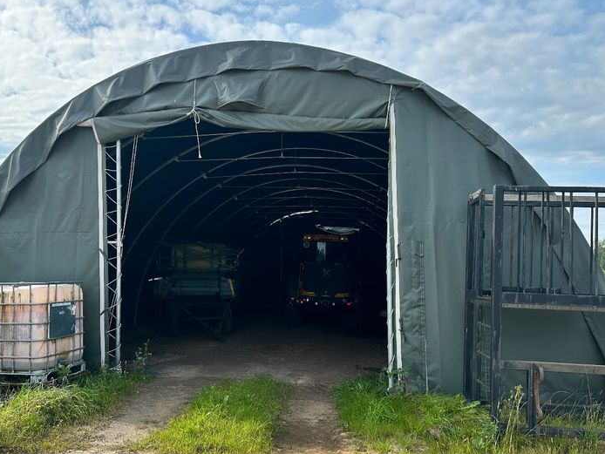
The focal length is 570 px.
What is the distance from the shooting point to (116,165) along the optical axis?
9.23 m

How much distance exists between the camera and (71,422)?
6.58 metres

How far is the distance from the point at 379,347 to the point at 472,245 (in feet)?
21.3

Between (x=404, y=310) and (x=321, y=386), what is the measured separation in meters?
2.17

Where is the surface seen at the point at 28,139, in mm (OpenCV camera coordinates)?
(-4380, -1398, 8940)

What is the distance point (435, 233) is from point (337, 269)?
8827 mm

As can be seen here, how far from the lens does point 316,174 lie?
649 inches

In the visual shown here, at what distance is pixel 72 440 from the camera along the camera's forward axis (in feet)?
19.8

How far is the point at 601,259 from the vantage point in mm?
9932

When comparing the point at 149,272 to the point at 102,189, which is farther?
the point at 149,272

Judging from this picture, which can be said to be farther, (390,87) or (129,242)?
(129,242)

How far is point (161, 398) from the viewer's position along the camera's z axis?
26.5ft

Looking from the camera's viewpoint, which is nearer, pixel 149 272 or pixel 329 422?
pixel 329 422

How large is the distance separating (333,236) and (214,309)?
5720 millimetres

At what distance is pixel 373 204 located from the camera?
1872cm

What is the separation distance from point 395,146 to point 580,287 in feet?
10.6

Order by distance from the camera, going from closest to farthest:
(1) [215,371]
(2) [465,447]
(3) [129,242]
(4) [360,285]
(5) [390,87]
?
(2) [465,447]
(5) [390,87]
(1) [215,371]
(3) [129,242]
(4) [360,285]

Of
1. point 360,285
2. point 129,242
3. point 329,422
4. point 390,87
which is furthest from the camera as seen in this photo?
point 360,285

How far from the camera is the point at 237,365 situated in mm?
10801

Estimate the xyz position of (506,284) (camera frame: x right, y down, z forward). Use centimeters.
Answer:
(290, 83, 843)

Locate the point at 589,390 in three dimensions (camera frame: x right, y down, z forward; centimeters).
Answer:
(387, 222, 799)

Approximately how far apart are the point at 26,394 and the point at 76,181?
3.53 m

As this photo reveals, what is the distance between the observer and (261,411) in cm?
709
